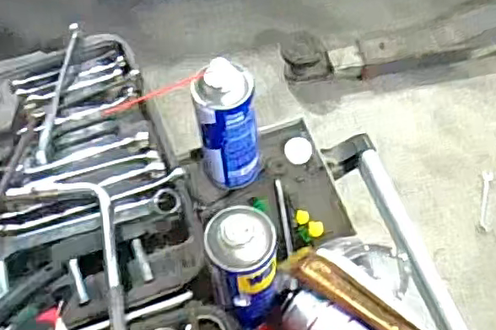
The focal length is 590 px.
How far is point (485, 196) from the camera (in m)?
1.635
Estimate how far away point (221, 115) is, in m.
0.627
